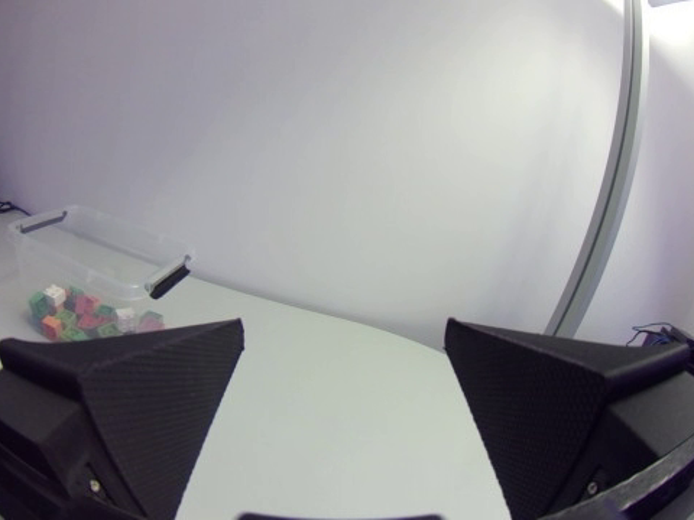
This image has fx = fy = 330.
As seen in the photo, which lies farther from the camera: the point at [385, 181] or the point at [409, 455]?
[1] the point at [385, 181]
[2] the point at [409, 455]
[1]
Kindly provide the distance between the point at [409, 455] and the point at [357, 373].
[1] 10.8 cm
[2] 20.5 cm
[2]
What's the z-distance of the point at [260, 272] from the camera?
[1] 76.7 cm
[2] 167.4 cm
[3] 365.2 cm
[1]
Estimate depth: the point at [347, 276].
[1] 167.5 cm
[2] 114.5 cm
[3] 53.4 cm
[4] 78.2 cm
[4]
